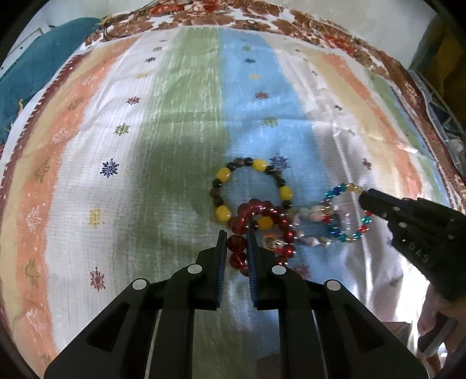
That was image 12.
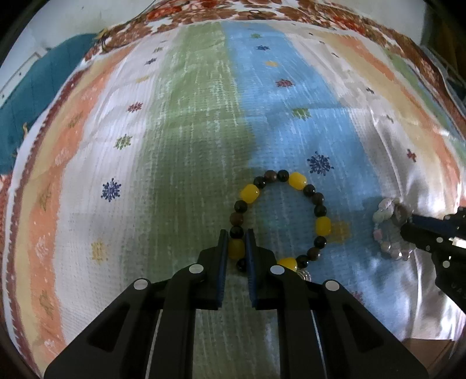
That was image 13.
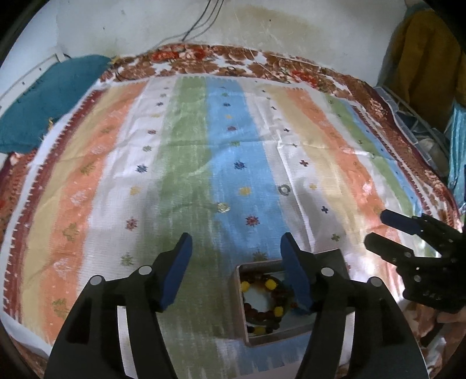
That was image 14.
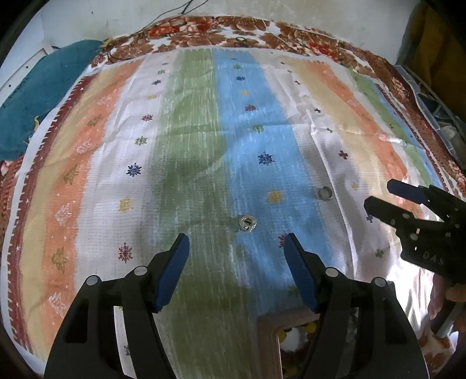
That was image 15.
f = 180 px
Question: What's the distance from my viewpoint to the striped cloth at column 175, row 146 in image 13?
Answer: 15.2cm

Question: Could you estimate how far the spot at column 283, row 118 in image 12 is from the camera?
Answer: 21.7cm

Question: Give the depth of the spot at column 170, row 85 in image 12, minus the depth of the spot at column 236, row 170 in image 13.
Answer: 7.8cm

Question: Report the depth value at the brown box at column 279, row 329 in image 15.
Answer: 10.5cm

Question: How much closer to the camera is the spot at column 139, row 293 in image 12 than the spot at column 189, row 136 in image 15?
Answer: 20.1cm

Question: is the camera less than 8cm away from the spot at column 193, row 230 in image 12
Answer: no

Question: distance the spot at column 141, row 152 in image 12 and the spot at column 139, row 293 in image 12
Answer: 15.6cm

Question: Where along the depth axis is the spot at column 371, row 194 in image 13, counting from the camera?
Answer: 12.5cm

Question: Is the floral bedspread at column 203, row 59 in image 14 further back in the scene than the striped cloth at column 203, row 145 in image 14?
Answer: yes

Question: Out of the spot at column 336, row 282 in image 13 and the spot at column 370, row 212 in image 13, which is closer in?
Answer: the spot at column 336, row 282 in image 13

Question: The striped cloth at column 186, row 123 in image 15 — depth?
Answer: 27.1cm

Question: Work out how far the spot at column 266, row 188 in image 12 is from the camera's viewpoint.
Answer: 17.8cm

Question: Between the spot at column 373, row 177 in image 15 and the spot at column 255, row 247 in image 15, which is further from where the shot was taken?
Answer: the spot at column 373, row 177 in image 15

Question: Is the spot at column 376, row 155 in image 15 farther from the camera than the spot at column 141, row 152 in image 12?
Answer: yes

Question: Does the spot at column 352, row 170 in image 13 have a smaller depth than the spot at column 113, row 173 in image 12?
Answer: yes

